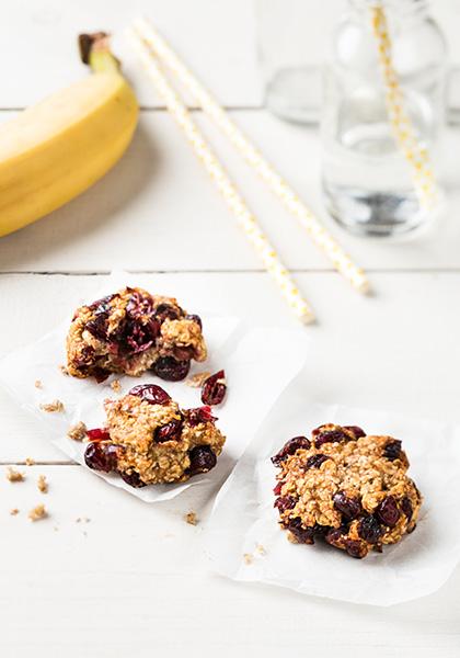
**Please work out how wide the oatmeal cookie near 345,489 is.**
About 2.4 in

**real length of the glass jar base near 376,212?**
About 2.0 in

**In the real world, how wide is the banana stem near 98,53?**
About 0.7 in

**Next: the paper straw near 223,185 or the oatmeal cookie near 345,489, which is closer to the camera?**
The oatmeal cookie

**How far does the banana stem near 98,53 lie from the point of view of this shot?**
About 36.0 in

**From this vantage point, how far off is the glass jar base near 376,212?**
About 33.2 in

